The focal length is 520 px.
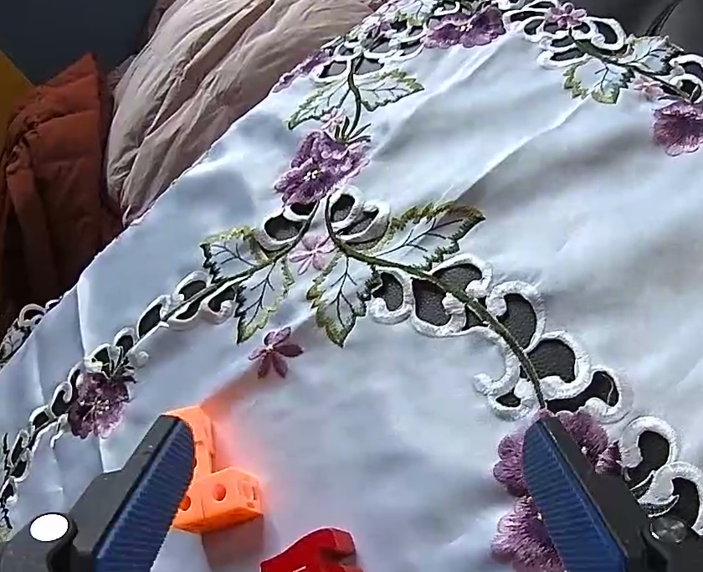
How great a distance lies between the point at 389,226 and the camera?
0.872ft

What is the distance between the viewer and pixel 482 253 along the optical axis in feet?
0.754

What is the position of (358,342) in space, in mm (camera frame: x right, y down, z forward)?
(3, 26, 238)

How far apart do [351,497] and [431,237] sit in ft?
0.419

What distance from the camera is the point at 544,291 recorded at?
20.5cm

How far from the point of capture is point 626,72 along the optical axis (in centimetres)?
24.3

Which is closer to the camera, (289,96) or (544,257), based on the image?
(544,257)

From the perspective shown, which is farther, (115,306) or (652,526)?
(115,306)

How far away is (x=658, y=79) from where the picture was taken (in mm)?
230

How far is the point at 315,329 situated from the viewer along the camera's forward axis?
0.253m

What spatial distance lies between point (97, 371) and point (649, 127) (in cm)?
36.5

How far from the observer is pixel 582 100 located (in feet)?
0.811

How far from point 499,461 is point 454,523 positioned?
2.8 cm

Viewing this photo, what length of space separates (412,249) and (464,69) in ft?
0.461

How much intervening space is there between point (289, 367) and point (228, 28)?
1.322ft

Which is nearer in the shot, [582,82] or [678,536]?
[678,536]

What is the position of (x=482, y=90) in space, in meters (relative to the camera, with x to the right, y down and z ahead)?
(0.079, -0.118, 0.287)

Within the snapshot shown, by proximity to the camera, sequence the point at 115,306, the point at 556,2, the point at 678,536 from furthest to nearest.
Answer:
1. the point at 115,306
2. the point at 556,2
3. the point at 678,536

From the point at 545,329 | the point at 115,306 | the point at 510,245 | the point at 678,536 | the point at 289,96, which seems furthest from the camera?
the point at 289,96

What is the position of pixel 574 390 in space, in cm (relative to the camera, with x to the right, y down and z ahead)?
(8.3, 3.9, 17.7)

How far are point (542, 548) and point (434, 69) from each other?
11.42 inches

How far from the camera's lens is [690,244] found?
0.181 m

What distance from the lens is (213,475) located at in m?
0.213
